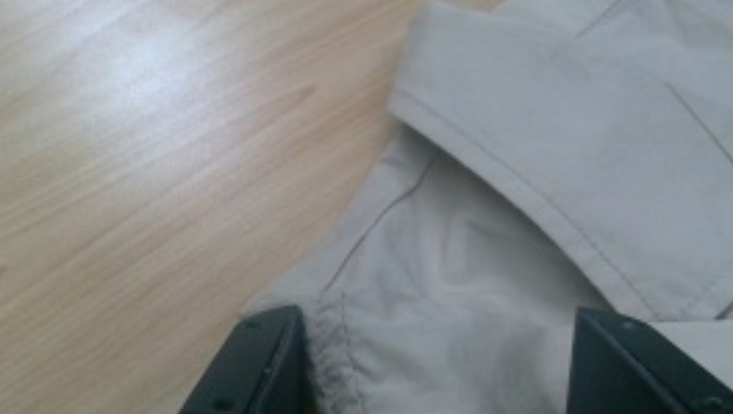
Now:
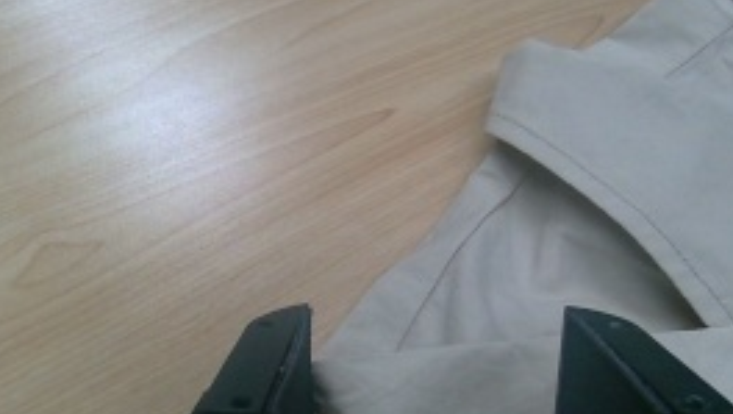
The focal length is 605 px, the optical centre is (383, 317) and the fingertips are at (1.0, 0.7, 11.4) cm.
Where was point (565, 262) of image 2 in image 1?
[471, 252]
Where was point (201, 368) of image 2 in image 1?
[109, 398]
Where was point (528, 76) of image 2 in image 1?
[429, 44]
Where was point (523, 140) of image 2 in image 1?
[422, 120]
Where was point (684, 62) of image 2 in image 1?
[613, 4]
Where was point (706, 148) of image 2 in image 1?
[620, 113]
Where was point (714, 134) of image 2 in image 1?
[628, 97]
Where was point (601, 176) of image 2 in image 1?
[501, 156]
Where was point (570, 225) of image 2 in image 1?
[475, 213]
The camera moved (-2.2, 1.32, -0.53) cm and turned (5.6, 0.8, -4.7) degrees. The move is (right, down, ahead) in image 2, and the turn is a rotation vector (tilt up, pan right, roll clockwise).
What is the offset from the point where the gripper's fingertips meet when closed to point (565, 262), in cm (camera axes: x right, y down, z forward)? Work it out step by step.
Match in image 1: (471, 252)
Lens distortion: small
With the camera's turn undone = (471, 252) rotated by (-5.6, -0.8, 4.7) degrees = (465, 318)
Disparity in x = 465 - 565 = -100 px
Pixels from centre = 465 - 383 = 82 px
Depth = (focal length * move right - pixels from centre * move ahead) / disparity = (605 * (-2.2) - 82 * (-0.53)) / (-100) = (-1331 - (-43.46)) / (-100) = -1287.54 / (-100) = 12.9 cm
Right of the camera = (x - centre x) * depth / focal length = (565 - 383) * 12.9 / 605 = 3.9 cm
Down from the camera = (y - centre y) * depth / focal length = (262 - 317) * 12.9 / 605 = -1.2 cm
Offset = (right, down, depth) - fingertips = (3.9, -1.2, 12.9) - (1.0, 0.7, 11.4) = (2.9, -1.9, 1.5) cm
Is that point where the fingertips would close? no
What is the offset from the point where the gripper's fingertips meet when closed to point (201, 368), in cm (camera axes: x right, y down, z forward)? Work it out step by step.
Match in image 1: (109, 398)
Lens distortion: small
With the camera's turn undone = (109, 398) rotated by (-5.6, -0.8, 4.7) degrees = (86, 436)
Disparity in x = 86 - 201 = -115 px
Pixels from centre = 86 - 383 = -297 px
Depth = (focal length * move right - pixels from centre * move ahead) / disparity = (605 * (-2.2) - (-297) * (-0.53)) / (-115) = (-1331 - 157.41) / (-115) = -1488.41 / (-115) = 12.9 cm
Right of the camera = (x - centre x) * depth / focal length = (201 - 383) * 12.9 / 605 = -3.9 cm
Down from the camera = (y - centre y) * depth / focal length = (368 - 317) * 12.9 / 605 = 1.1 cm
Offset = (right, down, depth) - fingertips = (-3.9, 1.1, 12.9) - (1.0, 0.7, 11.4) = (-4.9, 0.4, 1.5) cm
Is that point where the fingertips would close? maybe
